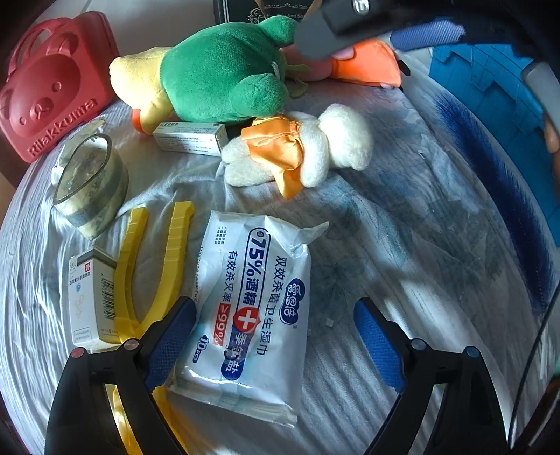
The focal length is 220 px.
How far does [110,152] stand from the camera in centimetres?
12.5

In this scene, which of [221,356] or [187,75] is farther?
[187,75]

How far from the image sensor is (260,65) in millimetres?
132

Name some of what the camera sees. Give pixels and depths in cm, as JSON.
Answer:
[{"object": "table", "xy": [403, 245], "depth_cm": 12.1}]

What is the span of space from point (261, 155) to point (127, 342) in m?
0.129

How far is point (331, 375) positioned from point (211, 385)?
0.063 m

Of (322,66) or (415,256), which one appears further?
(322,66)

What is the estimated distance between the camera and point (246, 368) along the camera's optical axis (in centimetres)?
8.3

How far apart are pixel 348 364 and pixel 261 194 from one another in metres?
0.121

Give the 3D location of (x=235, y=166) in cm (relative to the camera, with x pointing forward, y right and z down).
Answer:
(14.5, -2.8, -5.1)

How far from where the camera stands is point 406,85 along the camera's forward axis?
0.899 feet

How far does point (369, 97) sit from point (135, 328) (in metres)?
0.346

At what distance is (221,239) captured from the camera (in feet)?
0.359

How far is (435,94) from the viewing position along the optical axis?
0.275 metres

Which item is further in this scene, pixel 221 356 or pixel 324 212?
pixel 324 212

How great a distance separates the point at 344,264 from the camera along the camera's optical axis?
12.6 centimetres

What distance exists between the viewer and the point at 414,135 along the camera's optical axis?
19.0 centimetres

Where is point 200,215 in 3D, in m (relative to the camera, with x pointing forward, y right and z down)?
(0.142, -0.052, -0.016)
